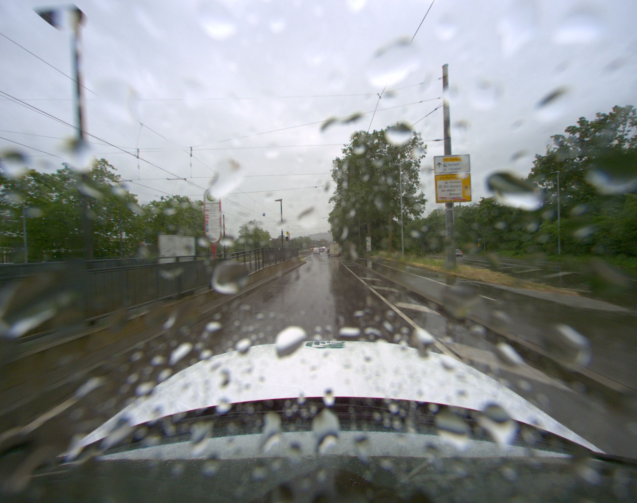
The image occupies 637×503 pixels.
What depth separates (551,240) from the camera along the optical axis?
25.3m

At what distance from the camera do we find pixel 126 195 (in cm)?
3368

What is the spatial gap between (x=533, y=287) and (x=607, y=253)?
18383mm

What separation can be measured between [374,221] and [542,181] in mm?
27309

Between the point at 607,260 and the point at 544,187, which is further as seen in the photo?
the point at 544,187

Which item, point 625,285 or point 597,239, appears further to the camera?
point 597,239

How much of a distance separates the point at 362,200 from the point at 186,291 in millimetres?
20490

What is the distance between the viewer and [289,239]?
29624mm

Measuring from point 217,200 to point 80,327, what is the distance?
5210 mm

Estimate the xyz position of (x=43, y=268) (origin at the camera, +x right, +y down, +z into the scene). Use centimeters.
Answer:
(-1462, 91, 1323)

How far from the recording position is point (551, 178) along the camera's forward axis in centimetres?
3568

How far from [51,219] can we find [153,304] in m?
34.1

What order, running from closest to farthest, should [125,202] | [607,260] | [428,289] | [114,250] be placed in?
[428,289] → [607,260] → [125,202] → [114,250]

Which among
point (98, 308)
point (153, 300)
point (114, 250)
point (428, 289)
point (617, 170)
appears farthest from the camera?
point (114, 250)

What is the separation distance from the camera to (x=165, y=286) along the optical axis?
5136 millimetres

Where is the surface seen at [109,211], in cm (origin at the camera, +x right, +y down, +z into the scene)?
(-2493, -470, 2946)

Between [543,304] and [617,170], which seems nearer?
[543,304]

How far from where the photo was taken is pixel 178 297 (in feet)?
18.2

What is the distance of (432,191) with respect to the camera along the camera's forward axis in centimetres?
1376

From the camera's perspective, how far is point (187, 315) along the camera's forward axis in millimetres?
5199

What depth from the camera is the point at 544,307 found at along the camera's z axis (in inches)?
230

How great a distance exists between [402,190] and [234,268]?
1056 cm

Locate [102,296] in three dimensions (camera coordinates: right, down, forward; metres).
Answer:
(-3.23, 0.67, 3.70)
